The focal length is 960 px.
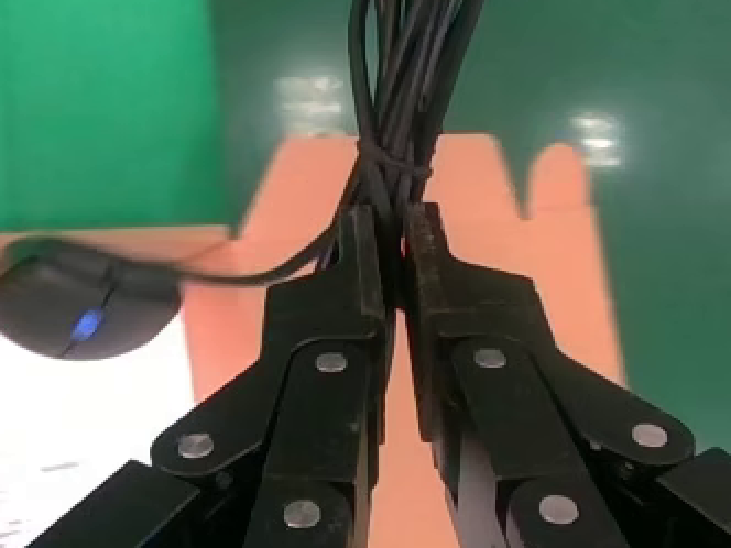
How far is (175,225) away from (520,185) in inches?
7.55

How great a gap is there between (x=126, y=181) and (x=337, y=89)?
144mm

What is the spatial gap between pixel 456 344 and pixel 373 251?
3.1 centimetres

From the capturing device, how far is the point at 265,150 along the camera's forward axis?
49.7 centimetres

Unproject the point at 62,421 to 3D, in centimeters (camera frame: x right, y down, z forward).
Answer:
(-12.9, 6.2, 40.5)

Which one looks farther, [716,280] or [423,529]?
[716,280]

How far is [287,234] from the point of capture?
431 millimetres

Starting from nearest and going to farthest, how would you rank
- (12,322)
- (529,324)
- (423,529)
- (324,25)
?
(529,324)
(12,322)
(423,529)
(324,25)

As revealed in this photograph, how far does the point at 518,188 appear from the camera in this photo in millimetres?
527

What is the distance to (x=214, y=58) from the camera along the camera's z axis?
1.604 feet

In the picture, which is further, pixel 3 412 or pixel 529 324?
pixel 3 412

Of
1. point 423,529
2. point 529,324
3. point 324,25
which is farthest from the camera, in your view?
point 324,25

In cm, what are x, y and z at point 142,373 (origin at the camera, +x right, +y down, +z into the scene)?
(-10.1, 4.4, 43.0)

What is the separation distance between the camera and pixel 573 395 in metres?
0.111

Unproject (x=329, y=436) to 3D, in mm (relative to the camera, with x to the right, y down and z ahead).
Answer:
(-4, 17, 102)

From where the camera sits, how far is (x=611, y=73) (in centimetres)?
61.9

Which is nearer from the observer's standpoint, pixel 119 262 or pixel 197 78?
pixel 119 262

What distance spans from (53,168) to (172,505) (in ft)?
1.179

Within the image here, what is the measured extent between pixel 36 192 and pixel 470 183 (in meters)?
0.213

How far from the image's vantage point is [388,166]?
159 mm

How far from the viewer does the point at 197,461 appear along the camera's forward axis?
0.330 feet

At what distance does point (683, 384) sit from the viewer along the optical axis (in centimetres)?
58.3

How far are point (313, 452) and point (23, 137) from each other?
0.361m
